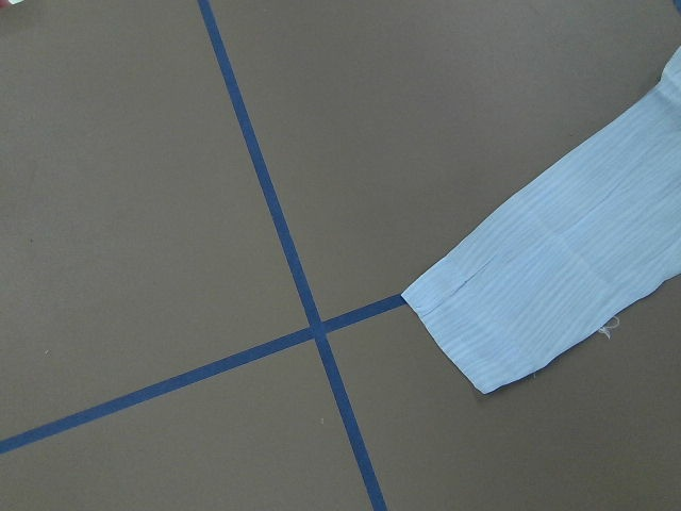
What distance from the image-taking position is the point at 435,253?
1.349 feet

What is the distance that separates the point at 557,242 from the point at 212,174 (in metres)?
0.298

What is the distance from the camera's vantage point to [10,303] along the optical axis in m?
0.423

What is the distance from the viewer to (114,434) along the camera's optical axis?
398 mm

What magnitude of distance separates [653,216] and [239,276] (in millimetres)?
346

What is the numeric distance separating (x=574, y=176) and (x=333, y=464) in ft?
1.008

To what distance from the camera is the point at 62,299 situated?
42.2cm

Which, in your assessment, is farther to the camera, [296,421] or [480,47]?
[480,47]

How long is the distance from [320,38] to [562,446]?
0.400m

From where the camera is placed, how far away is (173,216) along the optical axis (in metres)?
0.430

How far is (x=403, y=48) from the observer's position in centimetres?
44.7

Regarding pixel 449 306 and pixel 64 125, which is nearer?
pixel 449 306

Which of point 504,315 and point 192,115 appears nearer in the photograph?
point 504,315

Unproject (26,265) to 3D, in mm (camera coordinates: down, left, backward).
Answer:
(6, 274, -429)

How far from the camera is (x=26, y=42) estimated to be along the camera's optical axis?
471 millimetres

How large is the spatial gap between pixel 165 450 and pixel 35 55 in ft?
1.259

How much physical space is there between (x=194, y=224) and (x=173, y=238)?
0.021m

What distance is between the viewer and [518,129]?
16.80 inches

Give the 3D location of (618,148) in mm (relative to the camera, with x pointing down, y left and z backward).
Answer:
(-93, -235, -418)

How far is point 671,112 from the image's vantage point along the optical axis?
0.418 m

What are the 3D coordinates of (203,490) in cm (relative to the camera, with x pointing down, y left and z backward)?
(18.2, 10.7, -38.7)
